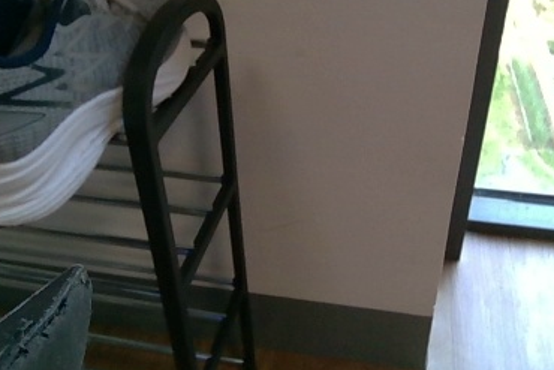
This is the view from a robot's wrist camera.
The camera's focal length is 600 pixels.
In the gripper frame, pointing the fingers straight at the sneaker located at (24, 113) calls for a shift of 6.7 in left and 3.5 in down.
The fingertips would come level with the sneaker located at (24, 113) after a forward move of 9.8 in.
